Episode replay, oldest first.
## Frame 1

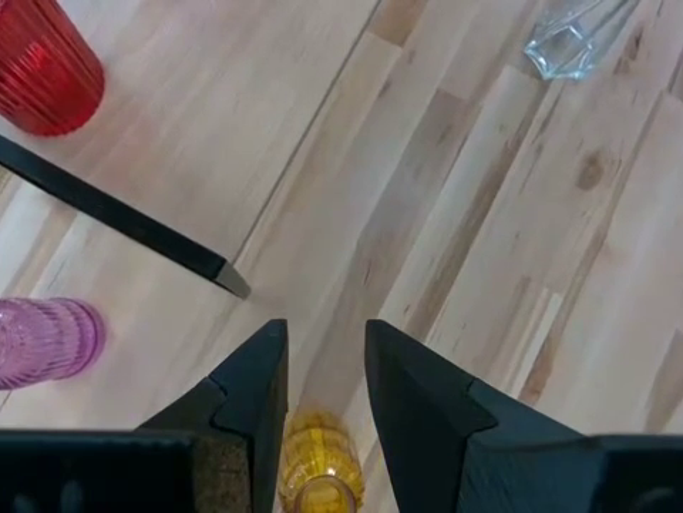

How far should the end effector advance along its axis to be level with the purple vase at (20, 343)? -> Looks like 15.5 cm.
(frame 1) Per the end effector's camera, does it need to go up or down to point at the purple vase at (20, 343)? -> Go down.
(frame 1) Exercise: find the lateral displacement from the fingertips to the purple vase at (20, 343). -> Looks like 18.0 cm to the left.
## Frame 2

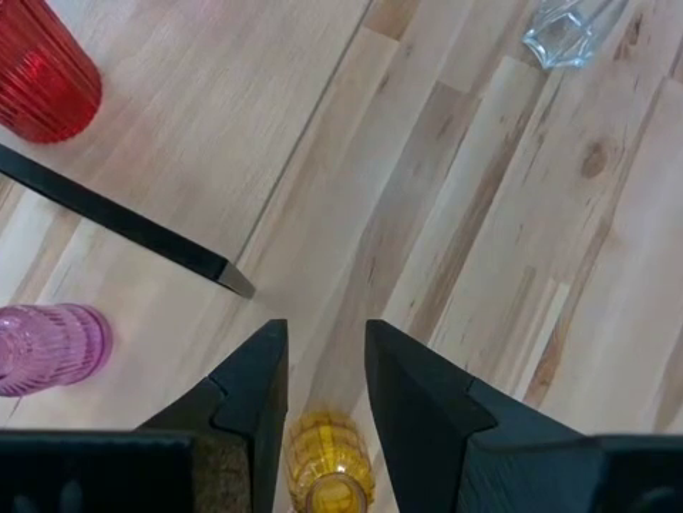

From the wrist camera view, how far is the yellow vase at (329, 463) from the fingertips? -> It's 20.0 cm.
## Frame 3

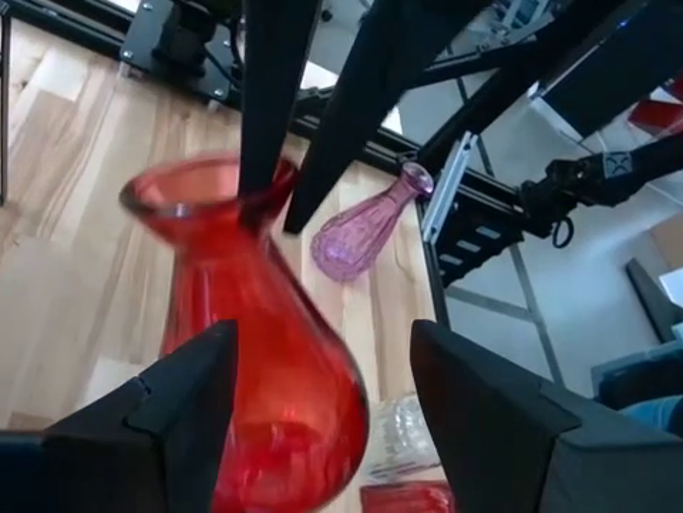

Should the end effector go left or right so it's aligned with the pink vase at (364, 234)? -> Confirmed: right.
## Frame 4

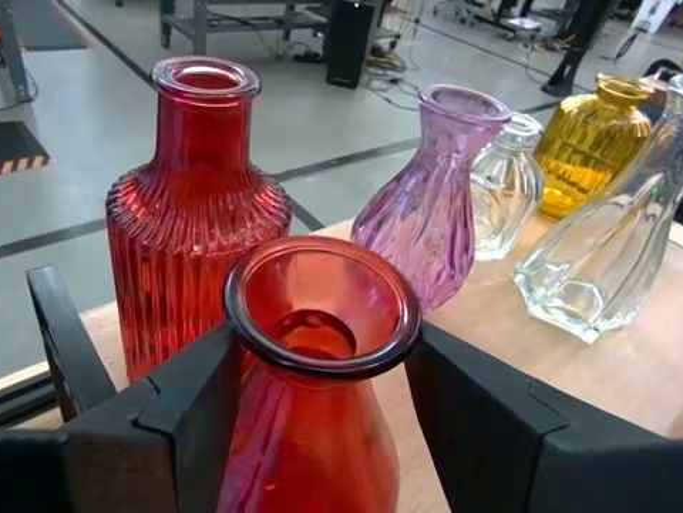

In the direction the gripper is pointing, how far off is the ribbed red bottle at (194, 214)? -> It's 3.3 cm.
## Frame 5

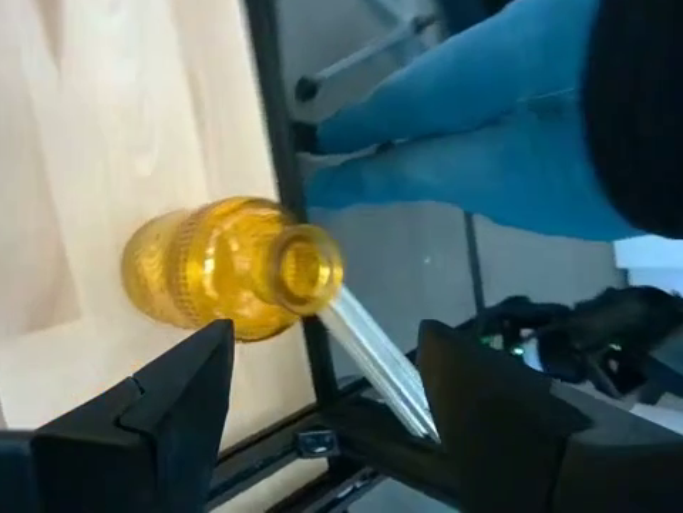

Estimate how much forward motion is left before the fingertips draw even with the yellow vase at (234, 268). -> About 7.4 cm, forward only.
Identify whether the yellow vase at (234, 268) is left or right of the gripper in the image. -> Confirmed: left.
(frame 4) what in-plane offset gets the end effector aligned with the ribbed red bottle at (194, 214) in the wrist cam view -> Approximately 3.7 cm to the left and 2.3 cm up.
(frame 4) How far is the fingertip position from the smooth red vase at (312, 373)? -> The fingertips are 2.3 cm from the smooth red vase at (312, 373).
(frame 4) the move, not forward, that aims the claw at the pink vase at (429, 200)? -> Move the gripper 4.9 cm to the right and 1.2 cm up.
